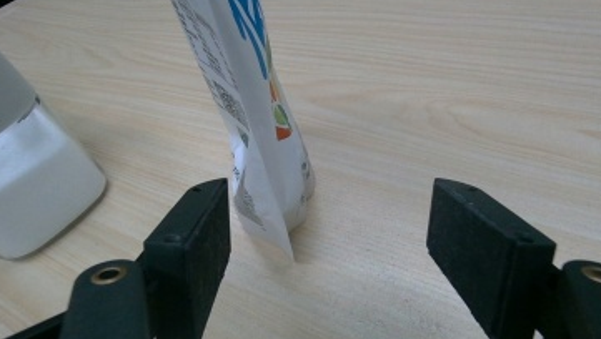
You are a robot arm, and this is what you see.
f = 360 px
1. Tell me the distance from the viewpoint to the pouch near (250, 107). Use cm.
about 11.6 cm
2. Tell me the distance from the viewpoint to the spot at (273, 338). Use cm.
about 15.0 cm
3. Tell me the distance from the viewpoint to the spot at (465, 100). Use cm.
about 22.7 cm
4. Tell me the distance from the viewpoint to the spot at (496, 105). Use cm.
about 22.0 cm
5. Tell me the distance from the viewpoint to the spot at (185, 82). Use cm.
about 29.2 cm
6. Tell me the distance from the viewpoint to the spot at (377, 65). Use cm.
about 26.6 cm
